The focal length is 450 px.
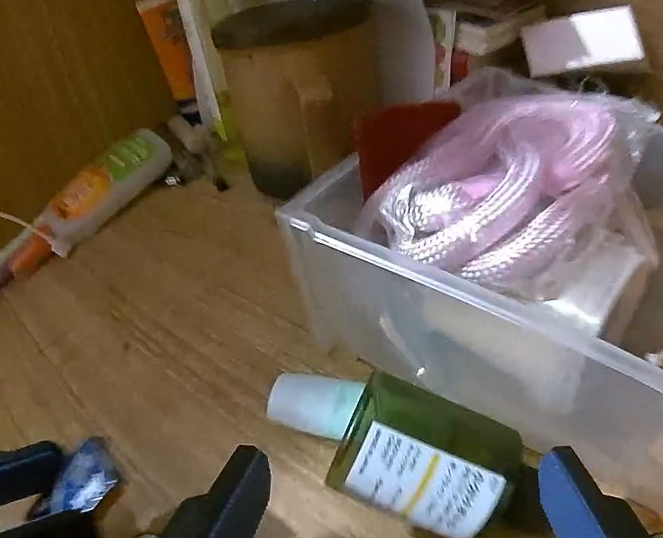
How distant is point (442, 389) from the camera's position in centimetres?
16.4

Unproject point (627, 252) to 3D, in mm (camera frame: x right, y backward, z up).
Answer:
(92, -122, 9)

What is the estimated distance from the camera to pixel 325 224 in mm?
140

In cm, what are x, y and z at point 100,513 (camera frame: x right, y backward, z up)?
(-7.5, -11.2, -7.0)

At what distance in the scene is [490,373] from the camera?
0.134 metres

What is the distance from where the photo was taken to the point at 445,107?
186 millimetres

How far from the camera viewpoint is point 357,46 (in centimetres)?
22.1

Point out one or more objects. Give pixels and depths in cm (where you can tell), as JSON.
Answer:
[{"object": "clear plastic bin", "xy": [482, 321]}, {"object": "white label", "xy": [432, 471], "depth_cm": 11.1}, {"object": "pale mint tube", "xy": [314, 401], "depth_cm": 16.6}]

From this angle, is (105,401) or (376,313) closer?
(376,313)

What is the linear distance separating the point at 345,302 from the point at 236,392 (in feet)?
0.232

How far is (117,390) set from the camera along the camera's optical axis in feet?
0.661

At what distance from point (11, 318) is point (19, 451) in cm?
18.3

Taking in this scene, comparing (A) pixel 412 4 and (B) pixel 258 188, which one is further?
(B) pixel 258 188

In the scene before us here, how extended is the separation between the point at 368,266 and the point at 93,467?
10.8 cm

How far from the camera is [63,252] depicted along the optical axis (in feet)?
0.944

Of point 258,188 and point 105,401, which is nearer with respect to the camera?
point 105,401

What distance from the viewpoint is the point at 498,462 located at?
112 millimetres

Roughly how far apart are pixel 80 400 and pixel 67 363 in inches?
1.19
